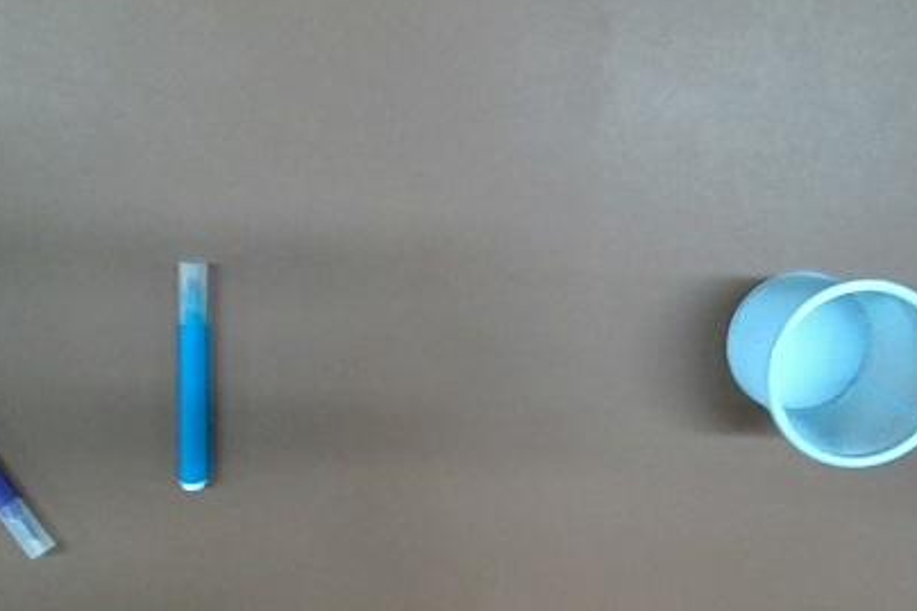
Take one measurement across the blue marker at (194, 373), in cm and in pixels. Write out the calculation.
Actual span ≈ 12.9 cm
Endpoints: (194, 262), (194, 489)
Span in pixels = 489 - 262 = 227 px
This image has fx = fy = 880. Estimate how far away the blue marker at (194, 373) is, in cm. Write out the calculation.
Distance from the camera = focal length * actual span / span in pixels = 880 * 12.9 / 227 = 50.0 cm
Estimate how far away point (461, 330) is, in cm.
49.7
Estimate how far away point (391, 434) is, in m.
0.511
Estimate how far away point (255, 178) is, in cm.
47.6
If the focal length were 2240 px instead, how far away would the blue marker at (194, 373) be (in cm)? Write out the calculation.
Distance from the camera = focal length * actual span / span in pixels = 2240 * 12.9 / 227 = 127.3 cm
